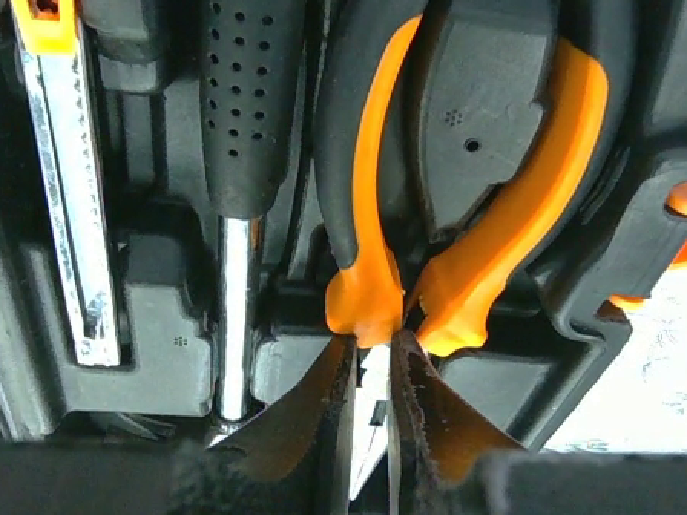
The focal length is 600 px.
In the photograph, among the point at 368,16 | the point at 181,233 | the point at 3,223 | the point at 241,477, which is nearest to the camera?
the point at 241,477

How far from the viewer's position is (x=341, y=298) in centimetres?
14.5

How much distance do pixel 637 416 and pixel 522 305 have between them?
10.6cm

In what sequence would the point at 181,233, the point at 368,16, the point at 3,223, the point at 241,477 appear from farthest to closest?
the point at 181,233
the point at 3,223
the point at 368,16
the point at 241,477

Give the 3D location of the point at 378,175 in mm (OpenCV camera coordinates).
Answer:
(8, -18, 135)

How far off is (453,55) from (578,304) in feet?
0.210

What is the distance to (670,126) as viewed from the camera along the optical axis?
11.2 centimetres

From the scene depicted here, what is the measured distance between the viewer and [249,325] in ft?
0.512

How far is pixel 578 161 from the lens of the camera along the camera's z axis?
0.120 m

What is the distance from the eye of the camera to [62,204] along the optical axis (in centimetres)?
12.4

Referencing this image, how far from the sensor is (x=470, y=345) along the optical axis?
153mm

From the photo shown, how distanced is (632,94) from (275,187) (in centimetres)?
7.5

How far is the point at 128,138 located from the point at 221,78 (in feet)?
0.124

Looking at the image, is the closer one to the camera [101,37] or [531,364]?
[101,37]

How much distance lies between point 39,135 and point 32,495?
97mm

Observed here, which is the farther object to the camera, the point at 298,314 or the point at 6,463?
the point at 298,314

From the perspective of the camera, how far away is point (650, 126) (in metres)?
0.113

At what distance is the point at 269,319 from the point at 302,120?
0.173 ft

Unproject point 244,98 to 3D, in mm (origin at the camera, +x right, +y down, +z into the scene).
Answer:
(-18, -29, 112)

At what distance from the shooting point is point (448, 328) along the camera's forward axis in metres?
0.147

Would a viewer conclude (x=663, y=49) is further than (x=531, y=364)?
No

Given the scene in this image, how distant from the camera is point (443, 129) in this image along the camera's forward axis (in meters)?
0.121

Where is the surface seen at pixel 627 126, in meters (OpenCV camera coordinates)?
(0.057, -0.026, 0.118)
